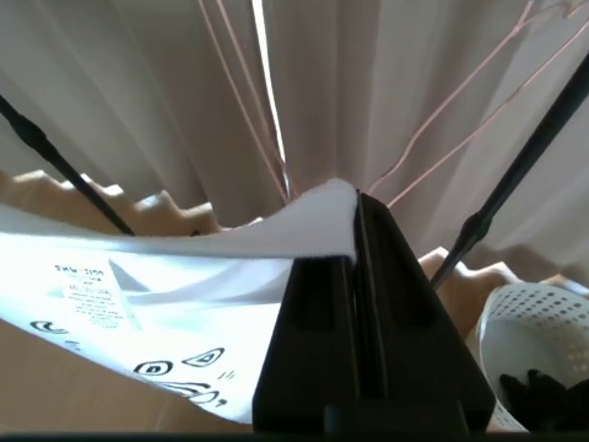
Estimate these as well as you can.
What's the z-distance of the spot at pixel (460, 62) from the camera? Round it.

The camera is 63 centimetres from the spot at pixel (460, 62).

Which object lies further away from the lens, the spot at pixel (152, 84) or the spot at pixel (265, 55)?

I think the spot at pixel (152, 84).

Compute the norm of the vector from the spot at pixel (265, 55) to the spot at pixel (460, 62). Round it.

About 34 centimetres apart.

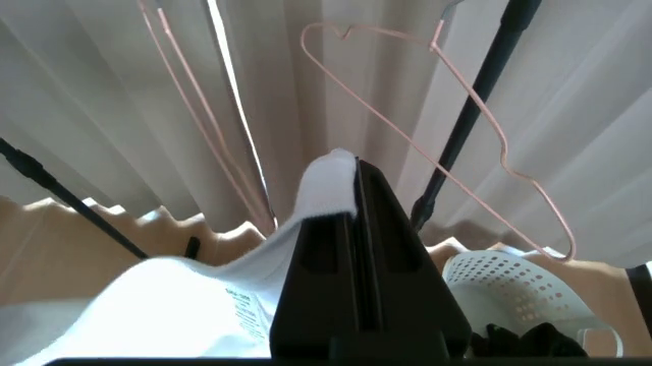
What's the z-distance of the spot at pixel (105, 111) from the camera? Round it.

The camera is 85 centimetres from the spot at pixel (105, 111).

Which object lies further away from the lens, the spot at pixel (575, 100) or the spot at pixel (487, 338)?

I think the spot at pixel (487, 338).

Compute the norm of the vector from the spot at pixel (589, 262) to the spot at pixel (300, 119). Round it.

About 133 centimetres apart.

